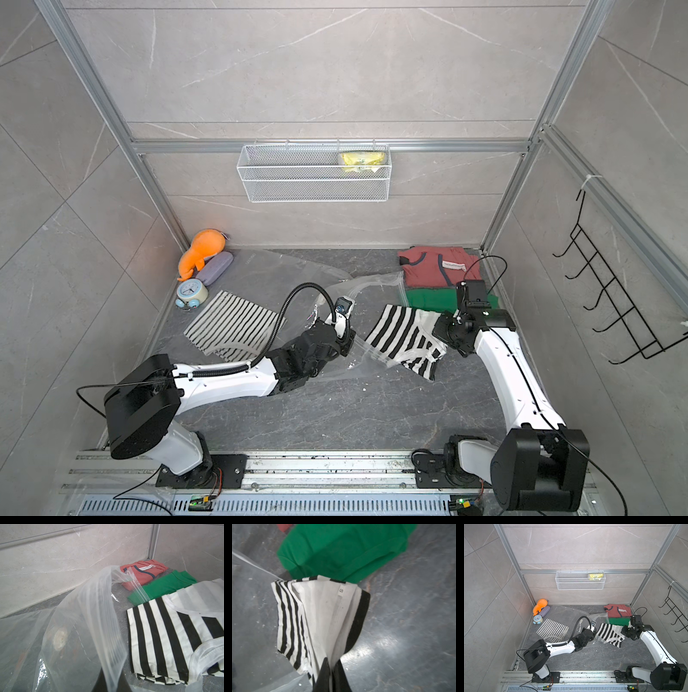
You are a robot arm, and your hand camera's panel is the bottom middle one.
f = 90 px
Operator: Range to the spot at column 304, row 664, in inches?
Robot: Looking through the camera, the spot at column 304, row 664 is about 7.8 inches away.
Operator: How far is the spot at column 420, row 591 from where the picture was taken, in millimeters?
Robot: In this image, the depth of the spot at column 420, row 591 is roughly 198 millimeters.
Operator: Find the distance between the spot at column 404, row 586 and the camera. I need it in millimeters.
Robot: From where the picture was taken, the spot at column 404, row 586 is about 201 millimeters away.
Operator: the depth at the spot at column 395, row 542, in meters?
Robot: Relative to the camera, the spot at column 395, row 542 sits at a depth of 0.181 meters.
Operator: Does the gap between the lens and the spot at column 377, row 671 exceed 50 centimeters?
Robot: nope
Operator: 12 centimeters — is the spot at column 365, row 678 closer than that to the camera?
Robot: nope
